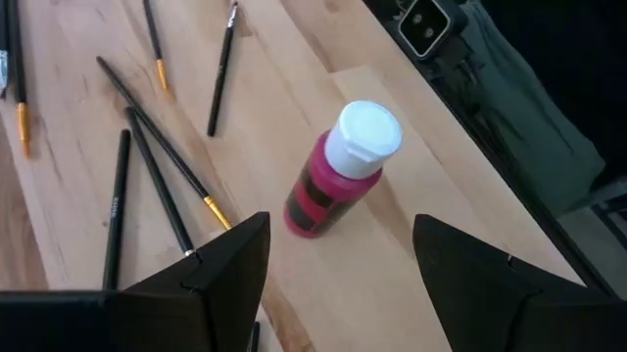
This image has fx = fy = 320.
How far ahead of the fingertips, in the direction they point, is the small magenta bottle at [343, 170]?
3.1 centimetres

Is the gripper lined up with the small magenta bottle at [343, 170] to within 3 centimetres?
yes

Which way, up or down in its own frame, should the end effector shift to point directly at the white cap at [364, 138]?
up

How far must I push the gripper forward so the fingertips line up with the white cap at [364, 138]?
2.4 centimetres

